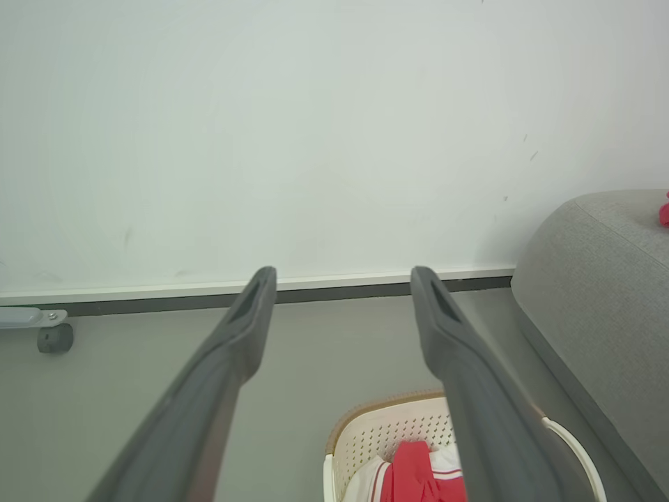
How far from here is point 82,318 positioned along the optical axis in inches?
27.13

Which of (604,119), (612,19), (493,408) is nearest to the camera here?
(493,408)

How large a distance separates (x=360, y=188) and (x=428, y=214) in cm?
16.0

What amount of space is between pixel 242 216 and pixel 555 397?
0.673 meters

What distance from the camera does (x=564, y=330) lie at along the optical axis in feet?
1.748

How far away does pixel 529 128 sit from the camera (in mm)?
627

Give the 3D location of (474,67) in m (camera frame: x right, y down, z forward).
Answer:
(0.234, -0.305, 0.558)

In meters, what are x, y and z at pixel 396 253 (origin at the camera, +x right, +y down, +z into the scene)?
(0.138, 0.005, 0.737)

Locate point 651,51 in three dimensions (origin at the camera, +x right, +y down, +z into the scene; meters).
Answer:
(0.577, -0.364, 0.576)

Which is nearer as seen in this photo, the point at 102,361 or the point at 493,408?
the point at 493,408

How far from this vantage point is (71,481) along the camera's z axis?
454 millimetres

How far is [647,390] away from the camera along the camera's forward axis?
1.316 ft

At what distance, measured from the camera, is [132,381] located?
0.588m

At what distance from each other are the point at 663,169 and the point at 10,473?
1.350m

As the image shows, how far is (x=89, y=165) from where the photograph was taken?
0.552m

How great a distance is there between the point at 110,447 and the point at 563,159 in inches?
38.01

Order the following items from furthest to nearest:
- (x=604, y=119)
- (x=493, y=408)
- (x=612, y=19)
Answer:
(x=604, y=119), (x=612, y=19), (x=493, y=408)

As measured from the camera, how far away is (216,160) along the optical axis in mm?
579

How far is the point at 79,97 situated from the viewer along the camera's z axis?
50.0cm

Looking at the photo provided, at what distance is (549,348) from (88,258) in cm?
87.1

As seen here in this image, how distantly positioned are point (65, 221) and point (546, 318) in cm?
86.8

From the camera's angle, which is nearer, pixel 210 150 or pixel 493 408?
pixel 493 408

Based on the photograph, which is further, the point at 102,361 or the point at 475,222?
the point at 475,222
